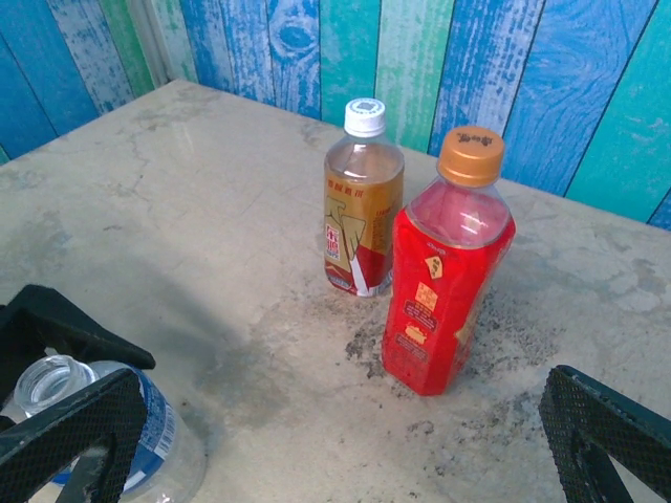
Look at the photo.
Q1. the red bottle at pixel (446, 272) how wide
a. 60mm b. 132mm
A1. a.

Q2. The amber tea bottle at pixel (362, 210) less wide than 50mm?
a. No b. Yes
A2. a.

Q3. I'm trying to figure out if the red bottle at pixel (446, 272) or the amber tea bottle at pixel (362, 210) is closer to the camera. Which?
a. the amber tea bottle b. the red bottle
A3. b.

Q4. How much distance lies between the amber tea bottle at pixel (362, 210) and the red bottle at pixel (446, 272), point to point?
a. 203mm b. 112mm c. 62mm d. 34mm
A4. b.

